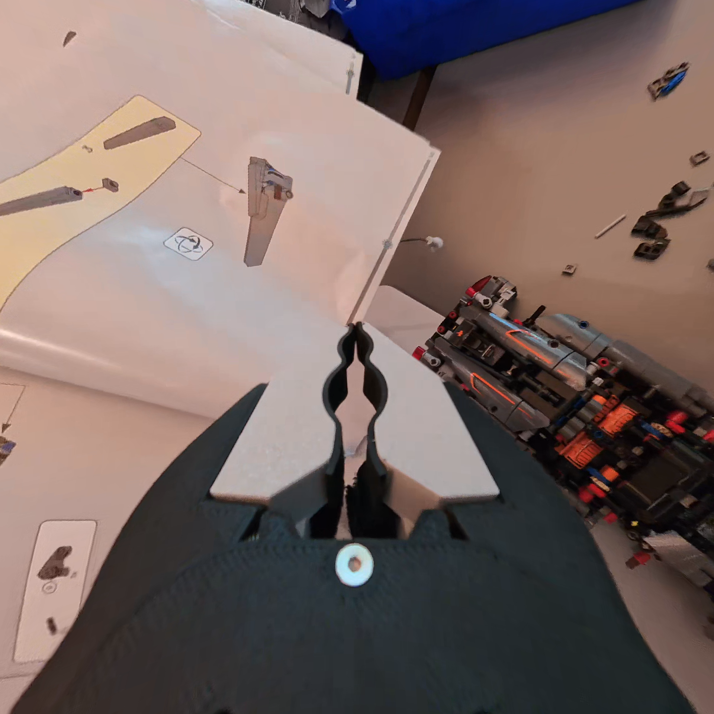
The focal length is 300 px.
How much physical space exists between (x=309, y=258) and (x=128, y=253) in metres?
0.076

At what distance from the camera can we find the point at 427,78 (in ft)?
1.186

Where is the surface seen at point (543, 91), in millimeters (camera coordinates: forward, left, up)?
(292, -182, 259)

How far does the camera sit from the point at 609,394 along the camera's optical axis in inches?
7.92

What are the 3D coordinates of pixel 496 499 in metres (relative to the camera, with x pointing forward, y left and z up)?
(0.063, -0.029, -0.030)

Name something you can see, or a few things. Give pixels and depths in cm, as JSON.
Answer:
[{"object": "white instruction booklet page", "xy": [270, 270], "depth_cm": 14.0}]

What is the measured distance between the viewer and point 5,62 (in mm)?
147

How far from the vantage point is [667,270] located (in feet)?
0.761

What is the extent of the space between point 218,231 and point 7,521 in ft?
0.471

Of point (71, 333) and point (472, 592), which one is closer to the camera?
point (472, 592)

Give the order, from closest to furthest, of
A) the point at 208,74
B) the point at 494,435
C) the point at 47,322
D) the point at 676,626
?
the point at 494,435, the point at 47,322, the point at 208,74, the point at 676,626

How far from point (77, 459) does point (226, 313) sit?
8.8 centimetres

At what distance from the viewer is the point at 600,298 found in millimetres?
252

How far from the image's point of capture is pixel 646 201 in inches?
9.59

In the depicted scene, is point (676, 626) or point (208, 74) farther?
point (676, 626)

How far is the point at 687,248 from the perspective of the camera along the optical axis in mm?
228

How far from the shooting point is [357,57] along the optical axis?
0.684ft

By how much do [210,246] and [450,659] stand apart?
152 millimetres
